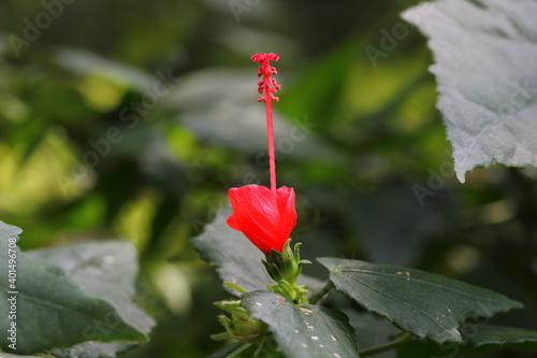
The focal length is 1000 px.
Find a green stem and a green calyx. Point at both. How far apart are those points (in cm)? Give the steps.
Green stem: at (385, 346), depth ≈ 31.8 cm
Green calyx: at (287, 272), depth ≈ 29.9 cm
Difference in the image plane ≈ 4.1 cm
Depth difference = 31.8 − 29.9 = 1.9 cm
Total distance = √(difference in the image plane² + depth difference²) = √(4.1² + 1.9²) = 4.5 cm
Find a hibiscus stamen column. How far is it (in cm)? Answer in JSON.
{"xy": [267, 98], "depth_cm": 32.1}
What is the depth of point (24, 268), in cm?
26.4
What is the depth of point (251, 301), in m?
0.269
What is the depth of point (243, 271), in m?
0.318
